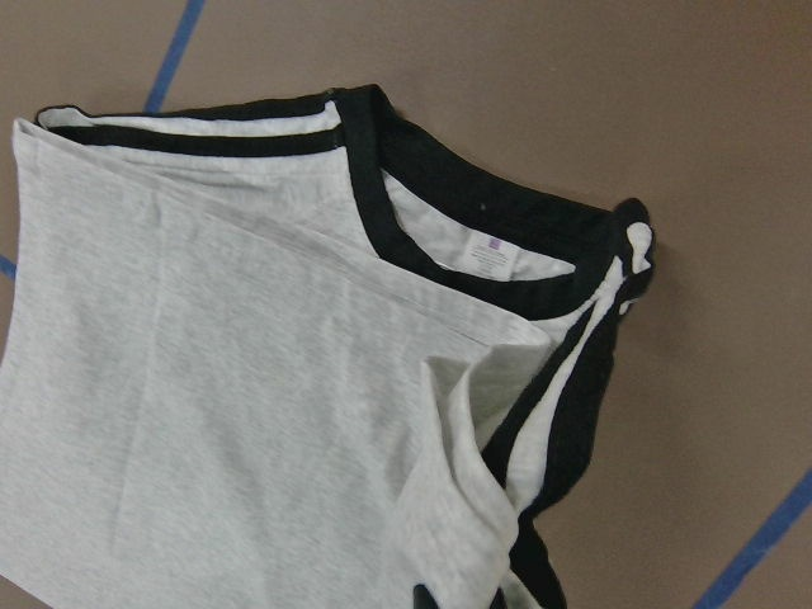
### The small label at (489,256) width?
2.6 cm

